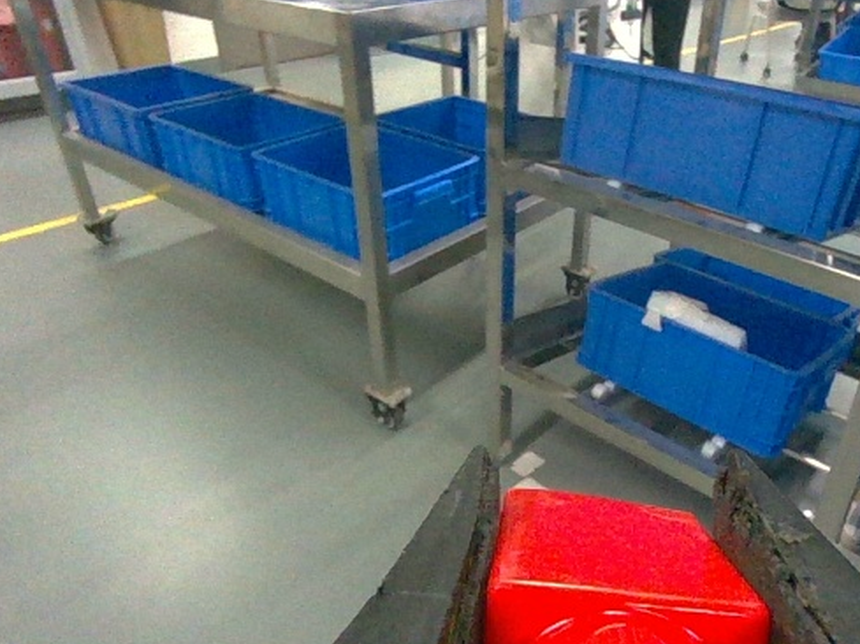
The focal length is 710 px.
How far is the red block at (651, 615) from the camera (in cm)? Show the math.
Actual size: about 3.1 cm
Opposite edges: (488, 601), (768, 625)
Apparent size = sqrt((768 - 488)^2 + (625 - 601)^2) = 281 px
Depth = focal length * actual size / apparent size = 710 * 3.1 / 281 = 7.8 cm
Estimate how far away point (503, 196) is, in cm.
121.1
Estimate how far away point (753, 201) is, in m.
0.984
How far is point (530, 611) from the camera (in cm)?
7.8
